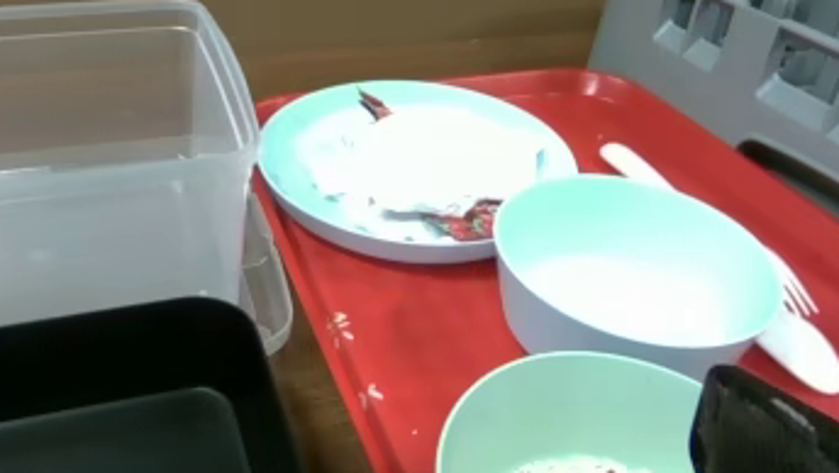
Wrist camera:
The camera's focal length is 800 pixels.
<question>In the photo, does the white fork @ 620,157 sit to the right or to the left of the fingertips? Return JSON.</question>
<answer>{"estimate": "right"}</answer>
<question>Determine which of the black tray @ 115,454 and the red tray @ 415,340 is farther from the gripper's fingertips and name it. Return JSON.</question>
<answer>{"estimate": "red tray"}</answer>
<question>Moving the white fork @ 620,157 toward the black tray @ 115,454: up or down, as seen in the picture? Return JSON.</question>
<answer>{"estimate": "down"}</answer>
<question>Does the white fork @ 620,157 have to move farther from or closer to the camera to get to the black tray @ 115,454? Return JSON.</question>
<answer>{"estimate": "closer"}</answer>
